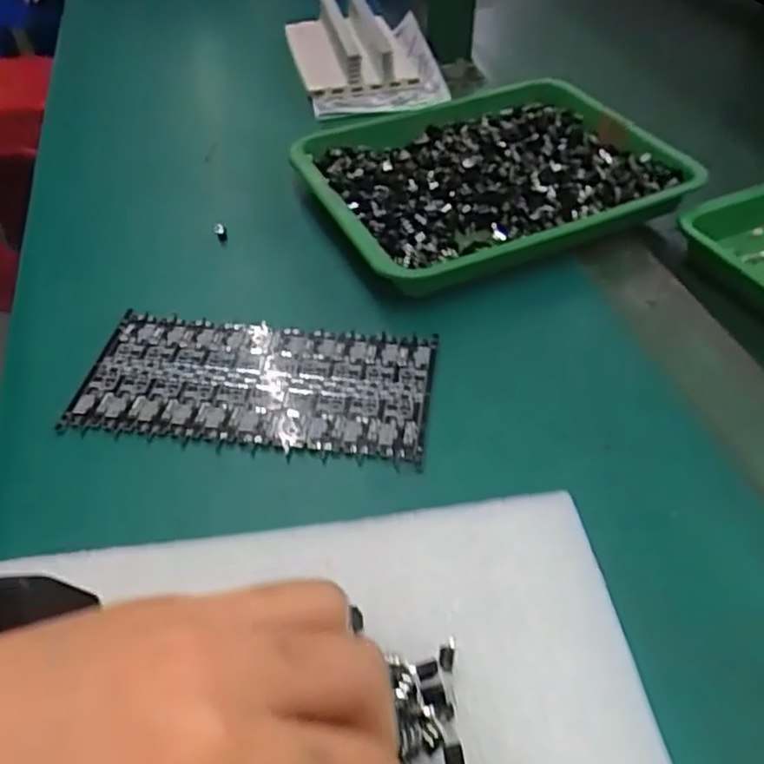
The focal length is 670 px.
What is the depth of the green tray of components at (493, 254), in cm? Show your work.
Edge pixels: (349, 242), (692, 158)
Actual span ≈ 22.4 cm
Span in pixels = √((692 − 349)² + (242 − 158)²) = 353 px
Distance = focal length × actual span ÷ span in pixels = 670 × 22.4 ÷ 353 = 42.5 cm
